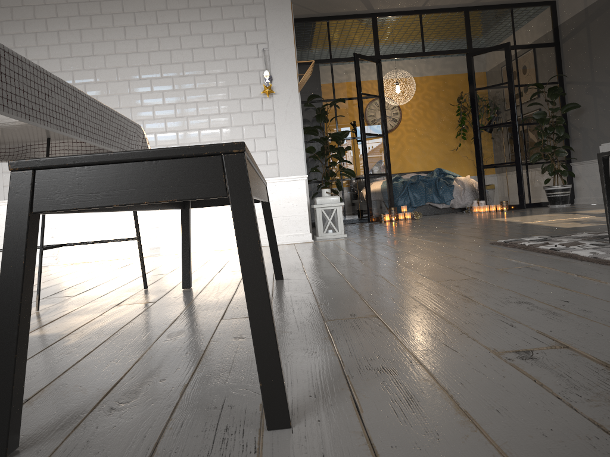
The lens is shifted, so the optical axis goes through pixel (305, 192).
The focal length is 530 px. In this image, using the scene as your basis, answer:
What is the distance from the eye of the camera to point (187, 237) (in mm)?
2381

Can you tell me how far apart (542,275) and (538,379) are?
1154mm

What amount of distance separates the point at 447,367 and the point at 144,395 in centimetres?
59

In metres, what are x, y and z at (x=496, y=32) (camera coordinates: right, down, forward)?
(2.79, -2.34, 7.68)

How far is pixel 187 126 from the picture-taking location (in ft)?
15.2

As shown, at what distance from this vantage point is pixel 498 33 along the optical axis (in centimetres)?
769

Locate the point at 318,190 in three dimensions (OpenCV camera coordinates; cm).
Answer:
(19, -3, 750)

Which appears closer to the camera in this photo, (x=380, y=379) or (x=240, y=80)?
(x=380, y=379)

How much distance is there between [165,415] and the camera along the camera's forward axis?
91 centimetres

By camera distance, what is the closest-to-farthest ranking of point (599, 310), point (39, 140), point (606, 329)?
point (606, 329) → point (599, 310) → point (39, 140)

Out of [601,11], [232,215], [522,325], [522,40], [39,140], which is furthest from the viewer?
[522,40]

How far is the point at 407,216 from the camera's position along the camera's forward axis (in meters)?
7.16

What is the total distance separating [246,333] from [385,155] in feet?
20.4

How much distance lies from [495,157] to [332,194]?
352 cm

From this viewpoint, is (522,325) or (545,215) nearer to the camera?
(522,325)

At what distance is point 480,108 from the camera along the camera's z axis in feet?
24.8

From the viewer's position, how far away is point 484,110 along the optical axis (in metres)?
7.53

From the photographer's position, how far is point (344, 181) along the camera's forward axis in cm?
752

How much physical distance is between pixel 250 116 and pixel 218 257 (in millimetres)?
1412

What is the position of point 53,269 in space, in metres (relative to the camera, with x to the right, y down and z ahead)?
(-1.98, 0.60, 4.14)

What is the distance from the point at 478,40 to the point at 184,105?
16.1 ft

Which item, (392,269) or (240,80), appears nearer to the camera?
(392,269)

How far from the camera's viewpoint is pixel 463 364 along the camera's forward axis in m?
1.04
